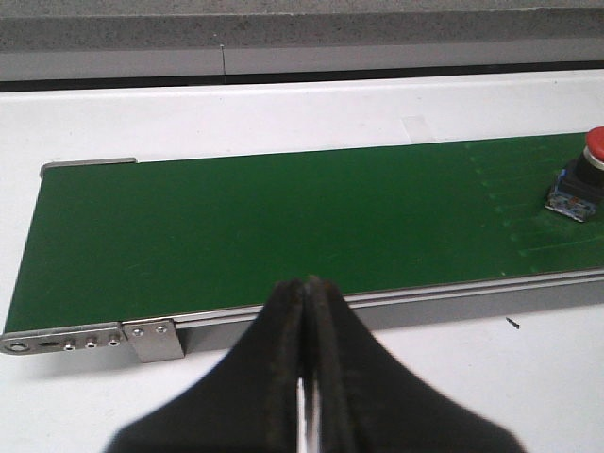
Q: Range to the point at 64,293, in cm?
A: About 32.7 centimeters.
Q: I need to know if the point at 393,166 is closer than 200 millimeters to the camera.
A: no
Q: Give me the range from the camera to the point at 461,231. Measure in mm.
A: 380 millimeters.
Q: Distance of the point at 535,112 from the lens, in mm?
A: Close to 586 millimeters.
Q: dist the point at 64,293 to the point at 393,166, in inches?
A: They're about 11.1 inches apart.
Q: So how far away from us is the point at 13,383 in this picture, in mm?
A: 355 millimeters or so.
